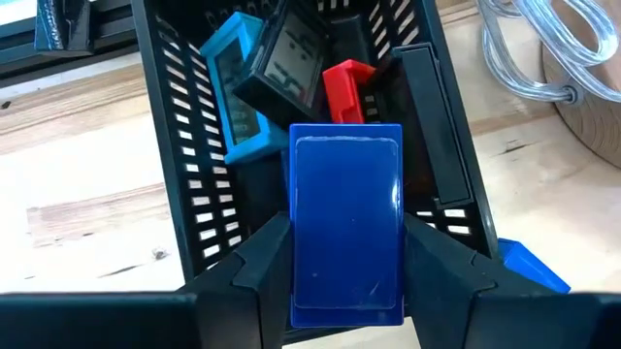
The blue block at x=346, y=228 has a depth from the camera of 89 millimeters.
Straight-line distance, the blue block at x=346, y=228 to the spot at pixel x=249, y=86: 65 millimeters.
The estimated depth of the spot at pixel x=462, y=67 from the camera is 167 millimeters.
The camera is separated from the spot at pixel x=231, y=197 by 152 millimeters.
